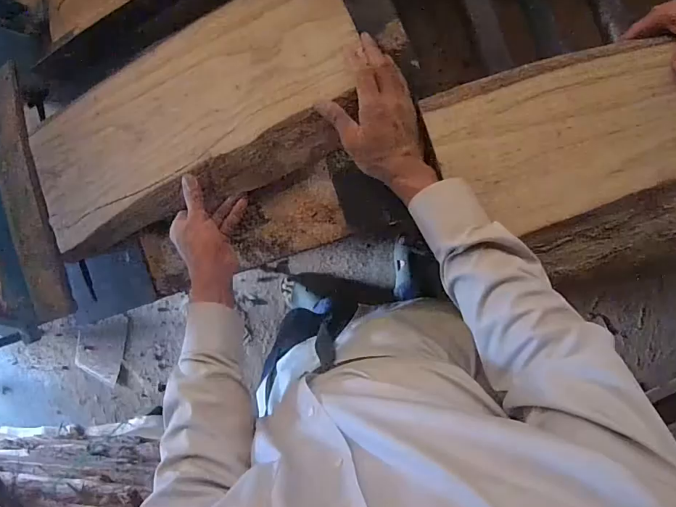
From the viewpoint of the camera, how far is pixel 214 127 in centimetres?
53.7

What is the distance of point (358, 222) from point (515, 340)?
44.38 inches

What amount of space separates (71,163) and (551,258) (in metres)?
0.698

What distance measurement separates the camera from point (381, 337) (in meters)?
0.557

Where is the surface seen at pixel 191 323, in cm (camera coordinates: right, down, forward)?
(-16.9, 8.2, 49.3)

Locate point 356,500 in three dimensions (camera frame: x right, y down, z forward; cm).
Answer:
(1.4, 16.5, 26.5)

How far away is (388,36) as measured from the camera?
0.519 meters

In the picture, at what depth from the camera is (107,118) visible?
56.3cm

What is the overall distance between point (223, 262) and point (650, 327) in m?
1.605

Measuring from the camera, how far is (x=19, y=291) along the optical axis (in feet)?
1.540

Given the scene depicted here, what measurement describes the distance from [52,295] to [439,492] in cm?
50.7

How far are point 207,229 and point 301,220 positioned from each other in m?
0.126

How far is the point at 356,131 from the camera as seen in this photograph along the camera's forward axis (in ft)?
1.604

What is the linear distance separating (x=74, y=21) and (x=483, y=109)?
25.43 inches

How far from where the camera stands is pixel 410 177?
1.618ft

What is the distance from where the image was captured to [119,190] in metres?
0.568

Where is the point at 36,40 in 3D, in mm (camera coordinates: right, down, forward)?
(-513, -373, 571)

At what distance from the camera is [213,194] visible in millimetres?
575
